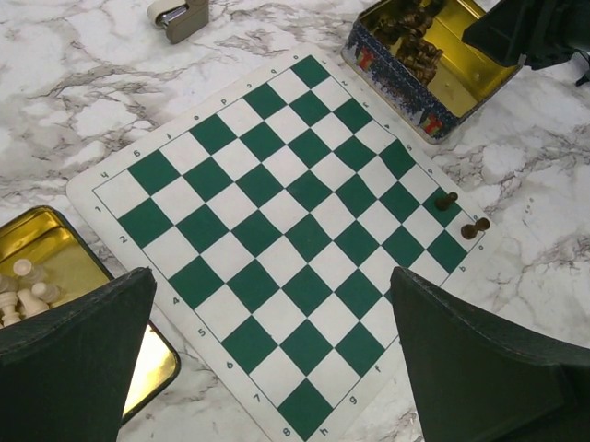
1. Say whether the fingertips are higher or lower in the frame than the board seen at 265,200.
lower
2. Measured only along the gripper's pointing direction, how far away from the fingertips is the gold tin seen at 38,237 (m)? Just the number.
0.129
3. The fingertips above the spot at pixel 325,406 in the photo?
yes
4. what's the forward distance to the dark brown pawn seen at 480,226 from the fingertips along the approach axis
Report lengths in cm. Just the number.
18.7
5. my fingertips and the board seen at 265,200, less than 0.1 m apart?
no
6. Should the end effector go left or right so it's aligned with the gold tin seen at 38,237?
left
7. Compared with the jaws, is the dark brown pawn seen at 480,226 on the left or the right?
right
